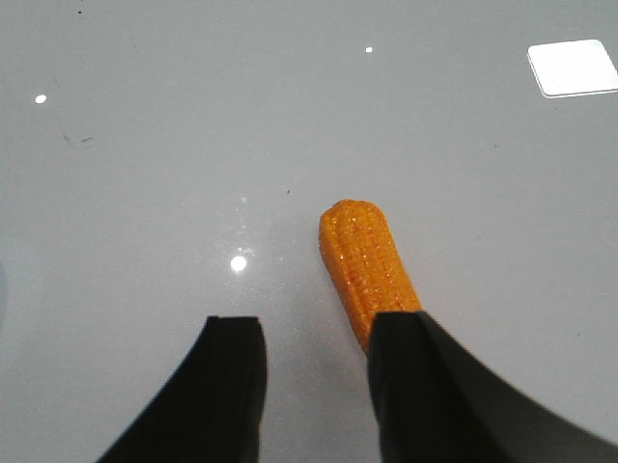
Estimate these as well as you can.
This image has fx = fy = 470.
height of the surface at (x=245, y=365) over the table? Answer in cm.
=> 20.1 centimetres
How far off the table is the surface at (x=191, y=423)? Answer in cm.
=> 21.1 centimetres
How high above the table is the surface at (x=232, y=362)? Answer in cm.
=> 20.0 centimetres
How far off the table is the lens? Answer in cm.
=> 29.1 centimetres
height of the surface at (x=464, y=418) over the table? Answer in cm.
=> 20.5 centimetres
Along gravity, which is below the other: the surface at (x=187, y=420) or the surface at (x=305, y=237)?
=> the surface at (x=305, y=237)
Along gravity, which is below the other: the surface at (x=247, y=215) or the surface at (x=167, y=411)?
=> the surface at (x=247, y=215)
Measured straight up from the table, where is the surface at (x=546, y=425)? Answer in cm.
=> 20.9 centimetres
